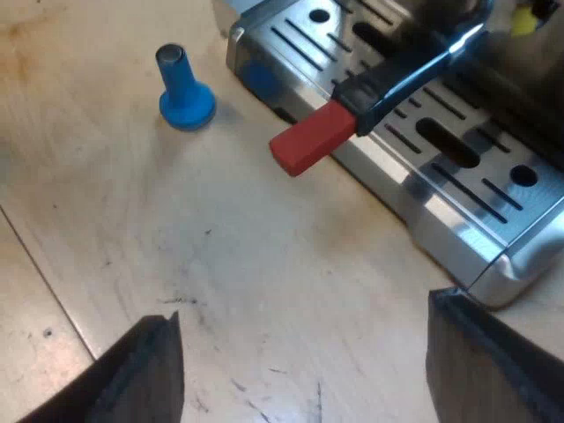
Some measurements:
Prompt: In this picture, how far from the camera is the spot at pixel (x=419, y=376), in inches? Use a full sentence.
Response: The picture puts the spot at pixel (x=419, y=376) at a depth of 14.8 inches.

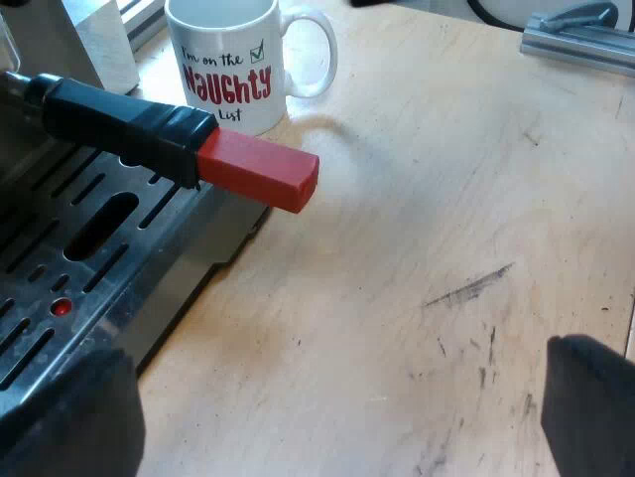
Prompt: In this picture, how far from the camera is the spot at pixel (x=190, y=437), in inches? Use a full sentence.
Response: The picture puts the spot at pixel (x=190, y=437) at a depth of 12.7 inches.

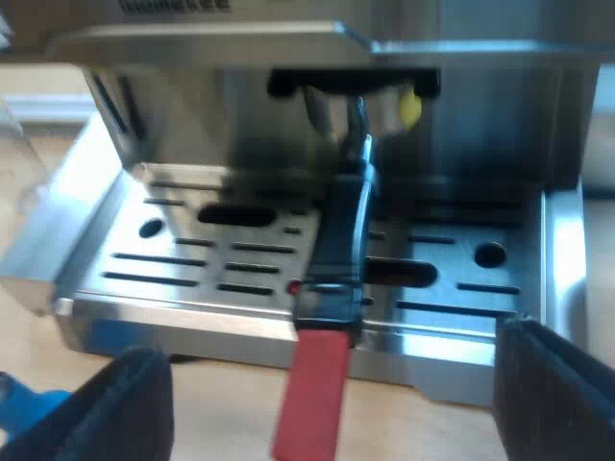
Prompt: In this picture, how far from the camera is the spot at pixel (x=557, y=198), in inches? Use a full sentence.
Response: The picture puts the spot at pixel (x=557, y=198) at a depth of 14.3 inches.

